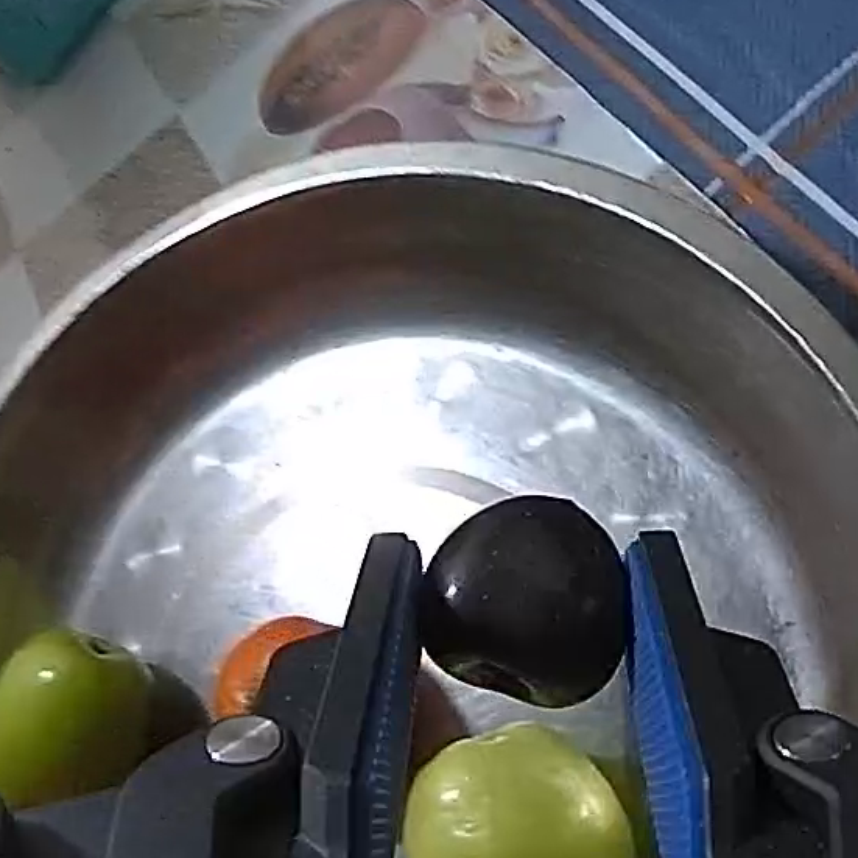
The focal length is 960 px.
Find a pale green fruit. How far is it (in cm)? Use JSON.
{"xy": [519, 850], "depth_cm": 13.4}
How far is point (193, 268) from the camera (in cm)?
21.0
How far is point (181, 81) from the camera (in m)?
0.276
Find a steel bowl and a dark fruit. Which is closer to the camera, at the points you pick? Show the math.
Steel bowl: pixel (399, 337), depth ≈ 21.4 cm
Dark fruit: pixel (528, 583), depth ≈ 11.1 cm
Compare the depths: 11.1 < 21.4
Closer to the camera: dark fruit
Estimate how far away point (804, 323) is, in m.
0.157
